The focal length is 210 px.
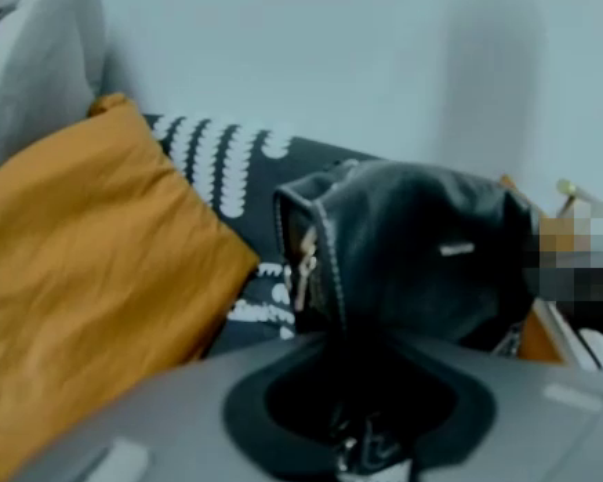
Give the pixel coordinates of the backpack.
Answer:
[406,268]

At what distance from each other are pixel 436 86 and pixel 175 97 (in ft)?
1.770

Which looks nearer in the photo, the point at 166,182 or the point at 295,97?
the point at 166,182

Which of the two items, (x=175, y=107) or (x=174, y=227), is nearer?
(x=174, y=227)

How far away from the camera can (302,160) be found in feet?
1.199

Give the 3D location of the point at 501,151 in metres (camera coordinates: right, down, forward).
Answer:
(0.428, -0.198, 0.296)

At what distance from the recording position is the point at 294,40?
285 mm

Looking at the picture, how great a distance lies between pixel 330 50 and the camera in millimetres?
283

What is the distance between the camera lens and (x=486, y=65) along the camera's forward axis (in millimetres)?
212

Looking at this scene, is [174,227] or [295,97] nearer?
[174,227]

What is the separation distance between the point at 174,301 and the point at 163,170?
0.198m

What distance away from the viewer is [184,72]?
1.146 ft

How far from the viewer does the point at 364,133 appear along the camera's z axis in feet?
1.181

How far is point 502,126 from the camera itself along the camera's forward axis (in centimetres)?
26.6

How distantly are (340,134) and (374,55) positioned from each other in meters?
0.162

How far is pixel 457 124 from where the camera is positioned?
300 mm

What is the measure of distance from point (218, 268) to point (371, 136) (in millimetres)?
368

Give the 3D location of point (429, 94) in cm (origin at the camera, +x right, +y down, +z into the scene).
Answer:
(22.6, -27.7, 28.3)
